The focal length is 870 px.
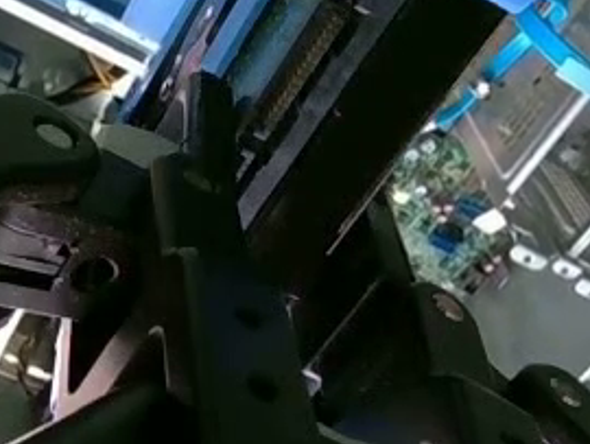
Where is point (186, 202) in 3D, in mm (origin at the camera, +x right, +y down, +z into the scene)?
(-14, -3, 111)

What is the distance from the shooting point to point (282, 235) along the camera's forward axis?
136 millimetres

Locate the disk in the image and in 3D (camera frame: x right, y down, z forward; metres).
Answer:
(317, 33), at (0.003, -0.029, 0.132)

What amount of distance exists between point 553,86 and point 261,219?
10.80 inches

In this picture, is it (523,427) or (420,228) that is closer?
(523,427)

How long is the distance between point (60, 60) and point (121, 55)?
18.0 cm

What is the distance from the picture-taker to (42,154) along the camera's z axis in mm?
105

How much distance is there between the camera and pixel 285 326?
0.09m

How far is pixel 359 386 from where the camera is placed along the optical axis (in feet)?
0.41

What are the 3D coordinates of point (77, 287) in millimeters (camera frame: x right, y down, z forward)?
(-28, 8, 110)

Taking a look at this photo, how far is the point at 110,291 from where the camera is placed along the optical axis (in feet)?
0.36

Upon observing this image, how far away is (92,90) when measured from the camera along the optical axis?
45.5 centimetres

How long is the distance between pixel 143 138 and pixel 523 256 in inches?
10.75

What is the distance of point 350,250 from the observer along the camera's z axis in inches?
5.47

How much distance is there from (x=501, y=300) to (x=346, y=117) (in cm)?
41.7

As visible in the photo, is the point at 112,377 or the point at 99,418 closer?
the point at 99,418

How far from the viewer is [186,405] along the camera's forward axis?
8.0cm

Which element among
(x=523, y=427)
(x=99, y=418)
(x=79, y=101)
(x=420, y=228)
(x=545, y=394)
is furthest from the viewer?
(x=420, y=228)
